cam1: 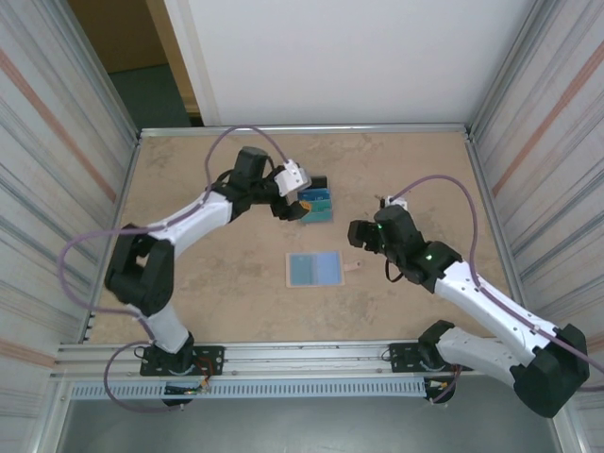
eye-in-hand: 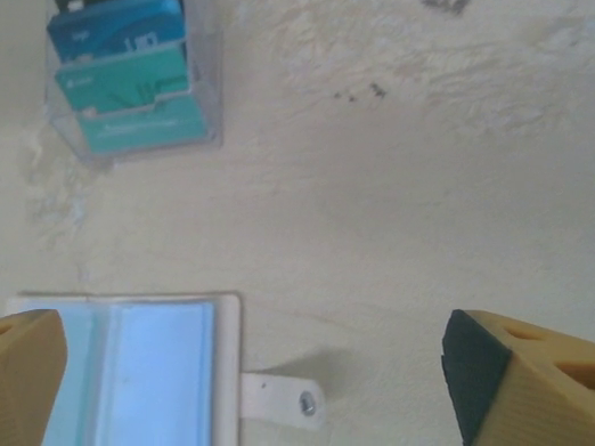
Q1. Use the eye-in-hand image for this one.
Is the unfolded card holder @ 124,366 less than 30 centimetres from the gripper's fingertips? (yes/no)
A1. yes

